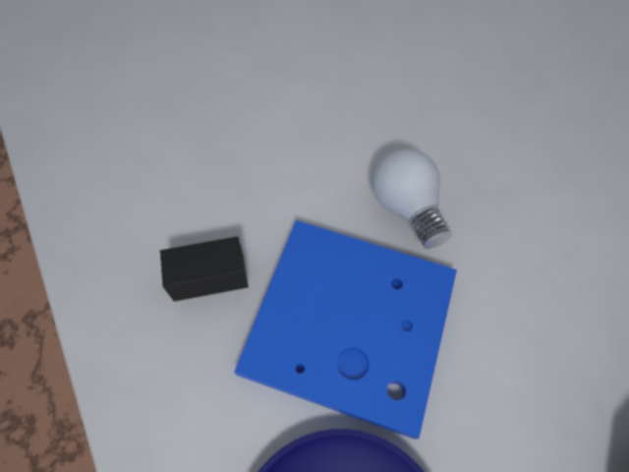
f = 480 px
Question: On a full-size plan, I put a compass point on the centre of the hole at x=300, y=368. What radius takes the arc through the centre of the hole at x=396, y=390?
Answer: 3 inches.

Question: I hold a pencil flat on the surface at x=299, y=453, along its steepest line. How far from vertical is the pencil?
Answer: 54 deg.

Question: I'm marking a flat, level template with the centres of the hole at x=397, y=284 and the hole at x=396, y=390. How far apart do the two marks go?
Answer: 3 inches.

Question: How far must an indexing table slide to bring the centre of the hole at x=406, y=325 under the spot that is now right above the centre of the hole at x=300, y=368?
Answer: 3 inches.

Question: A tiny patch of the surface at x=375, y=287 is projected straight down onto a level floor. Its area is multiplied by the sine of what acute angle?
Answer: 90 deg.

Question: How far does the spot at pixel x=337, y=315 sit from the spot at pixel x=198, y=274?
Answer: 4 inches.

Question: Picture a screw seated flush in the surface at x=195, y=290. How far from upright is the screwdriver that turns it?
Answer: 90 deg.

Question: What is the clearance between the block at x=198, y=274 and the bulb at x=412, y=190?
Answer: 5 inches.

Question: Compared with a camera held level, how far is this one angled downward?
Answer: 64 deg.

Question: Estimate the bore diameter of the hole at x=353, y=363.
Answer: 1 inch.

